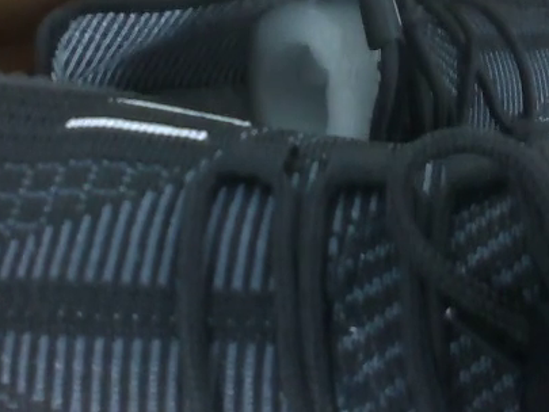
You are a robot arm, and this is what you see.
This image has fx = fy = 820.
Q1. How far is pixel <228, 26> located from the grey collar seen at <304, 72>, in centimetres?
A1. 3.1 centimetres

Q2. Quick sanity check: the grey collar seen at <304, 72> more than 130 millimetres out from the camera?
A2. Yep

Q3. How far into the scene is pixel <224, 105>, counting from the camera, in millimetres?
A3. 306 millimetres

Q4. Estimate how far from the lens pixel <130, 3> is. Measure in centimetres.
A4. 25.7 centimetres

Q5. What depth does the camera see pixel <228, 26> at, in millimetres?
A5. 279 millimetres

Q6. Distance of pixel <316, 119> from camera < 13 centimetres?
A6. Nope

